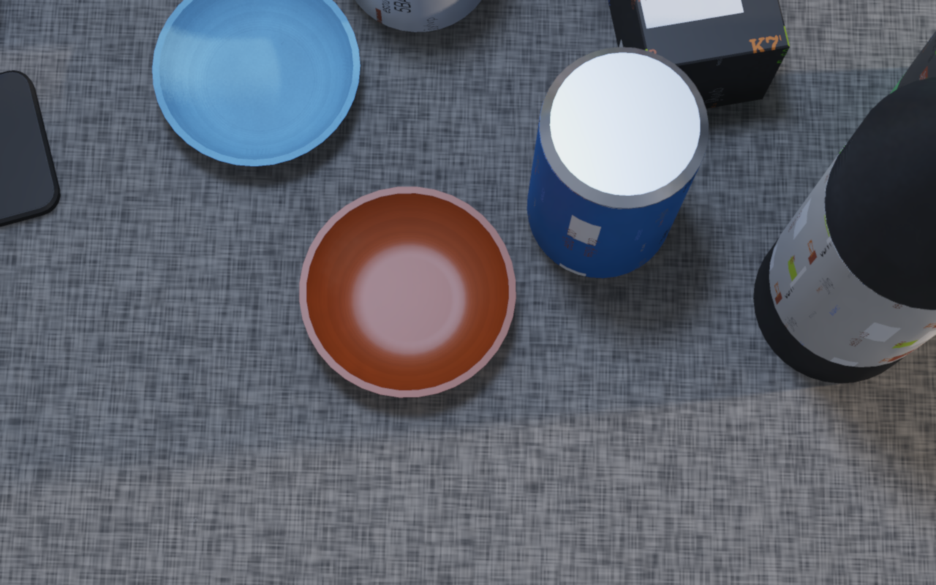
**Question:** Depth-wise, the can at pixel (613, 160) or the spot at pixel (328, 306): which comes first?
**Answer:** can at pixel (613, 160)

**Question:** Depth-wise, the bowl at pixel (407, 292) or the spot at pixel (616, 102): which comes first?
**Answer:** spot at pixel (616, 102)

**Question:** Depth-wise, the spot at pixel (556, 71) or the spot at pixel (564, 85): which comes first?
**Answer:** spot at pixel (564, 85)

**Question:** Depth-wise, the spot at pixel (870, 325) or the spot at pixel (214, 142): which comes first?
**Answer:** spot at pixel (870, 325)

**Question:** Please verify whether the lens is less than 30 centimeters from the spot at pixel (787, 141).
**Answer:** no

